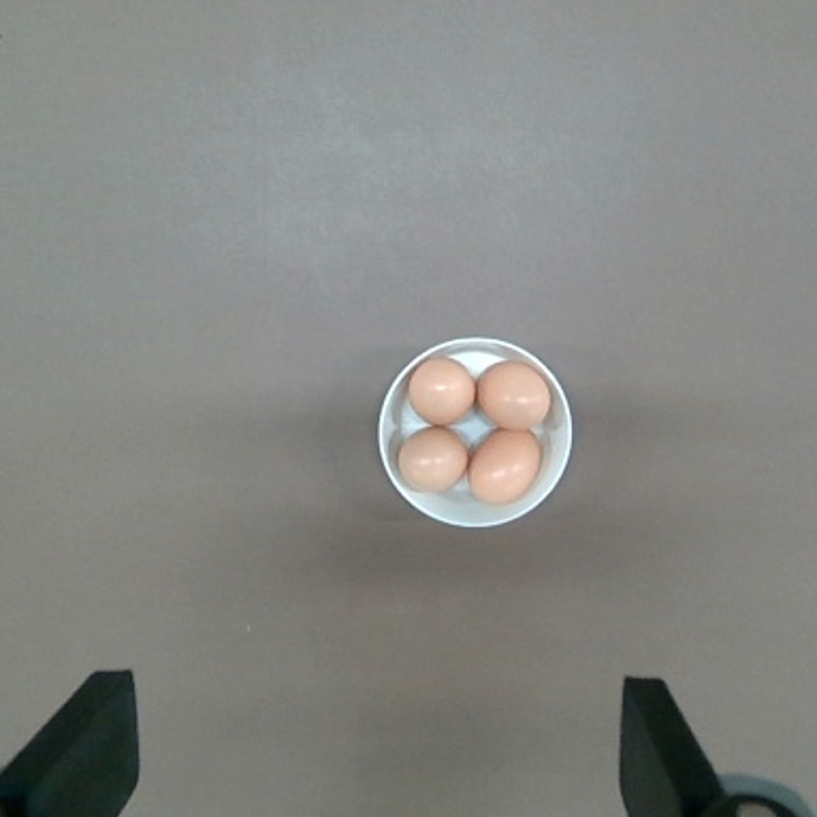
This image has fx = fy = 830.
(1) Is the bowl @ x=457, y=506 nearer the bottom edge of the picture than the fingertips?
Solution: No.
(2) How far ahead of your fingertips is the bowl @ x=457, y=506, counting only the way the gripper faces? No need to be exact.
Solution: Around 36 centimeters to go.
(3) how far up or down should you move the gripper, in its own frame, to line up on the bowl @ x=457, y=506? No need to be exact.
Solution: Move 5 centimeters down.
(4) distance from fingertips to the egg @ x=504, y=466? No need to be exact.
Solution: Estimated at 36 centimeters.
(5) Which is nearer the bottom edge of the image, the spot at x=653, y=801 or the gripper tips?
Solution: The spot at x=653, y=801 is closer to the bottom edge than the gripper tips.
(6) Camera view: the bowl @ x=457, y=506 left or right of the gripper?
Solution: It's right for the bowl @ x=457, y=506.
